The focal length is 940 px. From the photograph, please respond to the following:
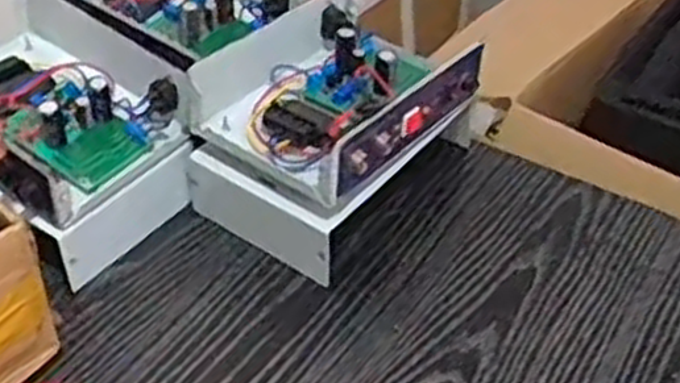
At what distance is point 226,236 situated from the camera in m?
0.773

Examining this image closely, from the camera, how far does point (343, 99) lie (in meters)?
0.758

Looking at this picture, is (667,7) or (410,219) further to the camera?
(667,7)

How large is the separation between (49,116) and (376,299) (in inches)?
11.14

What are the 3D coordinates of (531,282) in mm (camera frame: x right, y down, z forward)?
(150, 71, 743)

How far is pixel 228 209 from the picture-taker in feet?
2.451

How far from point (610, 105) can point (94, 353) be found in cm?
54.2

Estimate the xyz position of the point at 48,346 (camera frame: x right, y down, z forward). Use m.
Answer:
(-0.204, 0.109, 0.654)

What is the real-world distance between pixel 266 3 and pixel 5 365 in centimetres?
40.3

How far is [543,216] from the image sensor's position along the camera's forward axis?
782 millimetres

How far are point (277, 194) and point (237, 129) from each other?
0.064m

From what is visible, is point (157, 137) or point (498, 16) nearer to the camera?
point (157, 137)

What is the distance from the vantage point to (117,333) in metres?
0.698

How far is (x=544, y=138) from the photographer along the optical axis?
868mm

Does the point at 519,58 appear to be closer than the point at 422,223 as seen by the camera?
No

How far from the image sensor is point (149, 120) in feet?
2.450

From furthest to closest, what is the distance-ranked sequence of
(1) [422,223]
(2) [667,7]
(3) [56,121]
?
(2) [667,7], (1) [422,223], (3) [56,121]

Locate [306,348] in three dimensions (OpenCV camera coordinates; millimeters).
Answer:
(-25, 115, 691)

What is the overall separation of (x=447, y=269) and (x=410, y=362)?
0.095m

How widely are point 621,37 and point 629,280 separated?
0.502m

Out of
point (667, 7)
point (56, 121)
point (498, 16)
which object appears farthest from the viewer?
point (498, 16)

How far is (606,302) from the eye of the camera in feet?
2.420

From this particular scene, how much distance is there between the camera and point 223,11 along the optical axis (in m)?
0.840
